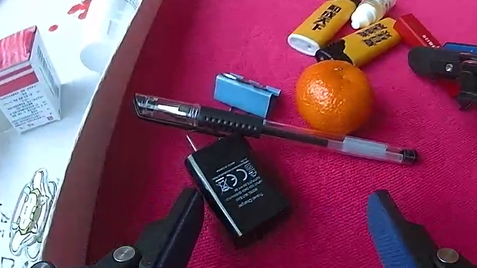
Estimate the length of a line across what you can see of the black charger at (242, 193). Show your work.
Real size ~ 4.3 cm
Edges: (207, 145), (267, 228)
Size in the image = sqrt((267 - 207)**2 + (228 - 145)**2) = 102 px
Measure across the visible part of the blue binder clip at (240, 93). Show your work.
Real size ~ 3.4 cm
Edges: (214, 84), (272, 104)
Size in the image = sqrt((272 - 214)**2 + (104 - 84)**2) = 61 px
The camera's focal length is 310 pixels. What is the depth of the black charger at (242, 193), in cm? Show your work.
Depth = focal length * real size / size in the image = 310 * 4.3 / 102 = 13.1 cm
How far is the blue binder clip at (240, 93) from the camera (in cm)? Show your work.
Depth = focal length * real size / size in the image = 310 * 3.4 / 61 = 17.3 cm
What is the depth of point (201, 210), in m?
0.107
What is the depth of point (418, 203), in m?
0.143
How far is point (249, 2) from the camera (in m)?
0.236
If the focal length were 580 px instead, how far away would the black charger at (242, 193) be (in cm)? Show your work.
Depth = focal length * real size / size in the image = 580 * 4.3 / 102 = 24.5 cm
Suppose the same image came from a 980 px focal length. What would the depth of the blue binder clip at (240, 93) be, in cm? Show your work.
Depth = focal length * real size / size in the image = 980 * 3.4 / 61 = 54.6 cm
